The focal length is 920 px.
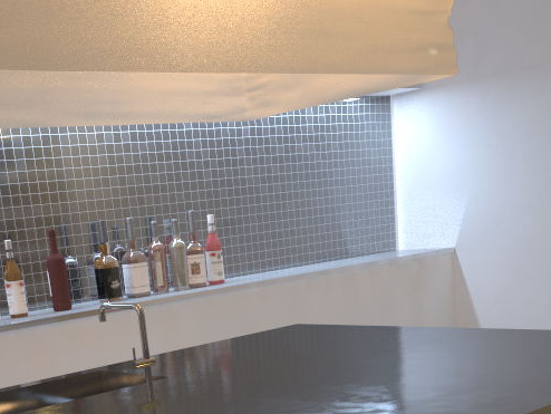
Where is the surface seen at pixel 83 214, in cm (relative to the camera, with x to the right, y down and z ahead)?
(-47, 2, 234)

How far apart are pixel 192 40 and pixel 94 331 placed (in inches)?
43.8

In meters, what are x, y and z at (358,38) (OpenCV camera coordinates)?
(0.10, -0.20, 1.31)

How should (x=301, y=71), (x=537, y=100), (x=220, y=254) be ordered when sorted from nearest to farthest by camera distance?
(x=301, y=71) < (x=220, y=254) < (x=537, y=100)

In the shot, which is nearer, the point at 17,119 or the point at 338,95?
the point at 17,119

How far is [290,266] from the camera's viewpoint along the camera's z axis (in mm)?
2838

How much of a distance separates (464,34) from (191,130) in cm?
91

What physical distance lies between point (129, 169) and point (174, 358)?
38.7 inches

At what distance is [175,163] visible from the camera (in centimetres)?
256

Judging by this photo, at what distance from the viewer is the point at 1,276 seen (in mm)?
2168

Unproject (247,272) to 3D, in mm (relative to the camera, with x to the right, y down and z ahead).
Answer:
(-80, 187, 2713)

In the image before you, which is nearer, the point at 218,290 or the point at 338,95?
the point at 338,95

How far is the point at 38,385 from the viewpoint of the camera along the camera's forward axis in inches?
55.8

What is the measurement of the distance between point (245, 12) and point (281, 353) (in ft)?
1.80

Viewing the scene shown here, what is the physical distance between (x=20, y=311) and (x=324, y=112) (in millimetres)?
1241

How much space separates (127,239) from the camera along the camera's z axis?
2332mm

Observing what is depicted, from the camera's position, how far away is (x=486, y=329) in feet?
5.09

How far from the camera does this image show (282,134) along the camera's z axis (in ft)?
9.33

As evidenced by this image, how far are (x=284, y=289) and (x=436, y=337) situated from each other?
3.39 ft

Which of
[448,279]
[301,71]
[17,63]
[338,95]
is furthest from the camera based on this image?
[448,279]

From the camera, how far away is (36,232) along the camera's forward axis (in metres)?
2.24

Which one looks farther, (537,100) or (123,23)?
(537,100)

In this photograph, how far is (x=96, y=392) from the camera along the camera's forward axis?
1.49 m
